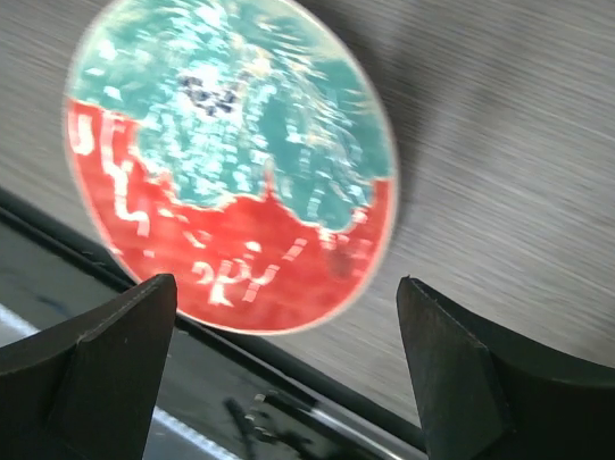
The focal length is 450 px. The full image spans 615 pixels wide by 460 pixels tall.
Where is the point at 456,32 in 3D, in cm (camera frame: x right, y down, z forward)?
(7.0, -9.3, 21.0)

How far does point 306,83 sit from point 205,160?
0.285 feet

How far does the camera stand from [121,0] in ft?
0.764

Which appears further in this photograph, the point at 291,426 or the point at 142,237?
the point at 291,426

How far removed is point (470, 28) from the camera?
0.681 feet

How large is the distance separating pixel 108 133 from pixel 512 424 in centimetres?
28.5

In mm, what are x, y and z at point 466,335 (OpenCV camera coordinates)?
(33, 22, 93)

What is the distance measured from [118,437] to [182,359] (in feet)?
0.964

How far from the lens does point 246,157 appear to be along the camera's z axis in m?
0.266

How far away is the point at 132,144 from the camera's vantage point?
29.0cm

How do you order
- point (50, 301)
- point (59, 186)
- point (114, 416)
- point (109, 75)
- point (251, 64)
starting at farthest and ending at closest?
point (50, 301)
point (59, 186)
point (109, 75)
point (251, 64)
point (114, 416)

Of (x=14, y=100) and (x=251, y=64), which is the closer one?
(x=251, y=64)

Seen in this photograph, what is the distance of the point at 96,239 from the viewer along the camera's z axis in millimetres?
359

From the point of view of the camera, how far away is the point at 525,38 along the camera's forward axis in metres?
0.202

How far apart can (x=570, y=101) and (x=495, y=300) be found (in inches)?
4.43

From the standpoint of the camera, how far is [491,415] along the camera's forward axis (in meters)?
0.081

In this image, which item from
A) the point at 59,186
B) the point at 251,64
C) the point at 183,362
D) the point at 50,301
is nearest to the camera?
the point at 251,64

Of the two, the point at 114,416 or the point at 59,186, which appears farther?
the point at 59,186

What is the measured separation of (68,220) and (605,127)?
37.0 cm

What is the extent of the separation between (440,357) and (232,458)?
1.192ft

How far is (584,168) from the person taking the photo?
21.4 cm

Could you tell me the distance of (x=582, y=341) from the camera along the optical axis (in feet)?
0.817

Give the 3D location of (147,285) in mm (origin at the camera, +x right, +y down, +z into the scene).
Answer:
(-46, 16, 126)
